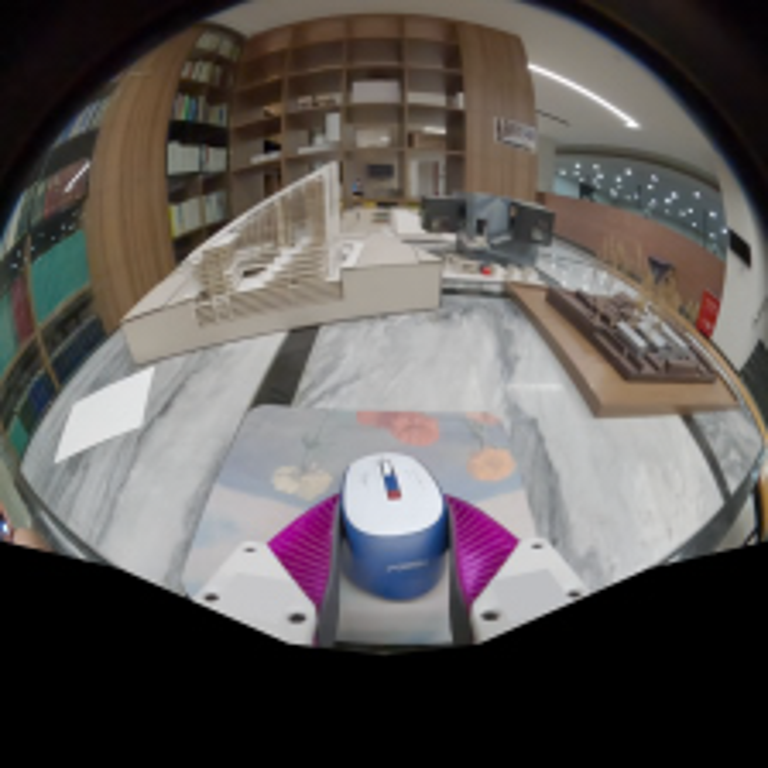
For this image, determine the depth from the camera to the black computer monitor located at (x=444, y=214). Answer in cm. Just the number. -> 65.9
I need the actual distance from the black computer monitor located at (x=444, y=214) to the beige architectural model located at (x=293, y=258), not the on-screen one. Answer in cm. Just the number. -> 45.0
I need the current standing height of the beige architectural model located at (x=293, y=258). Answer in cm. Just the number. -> 21.2
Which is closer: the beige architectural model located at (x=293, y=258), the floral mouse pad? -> floral mouse pad
